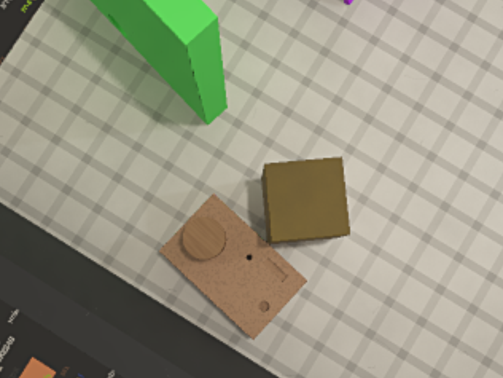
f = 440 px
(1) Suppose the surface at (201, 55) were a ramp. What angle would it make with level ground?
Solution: 90 deg
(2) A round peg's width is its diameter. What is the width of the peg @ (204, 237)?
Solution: 3.2 centimetres
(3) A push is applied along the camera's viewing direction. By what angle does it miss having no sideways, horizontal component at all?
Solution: 9 deg
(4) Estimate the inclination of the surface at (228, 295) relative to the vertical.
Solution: 90 deg
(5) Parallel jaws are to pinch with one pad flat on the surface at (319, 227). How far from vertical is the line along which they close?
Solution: 0 deg
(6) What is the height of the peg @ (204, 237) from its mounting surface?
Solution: 2.2 centimetres
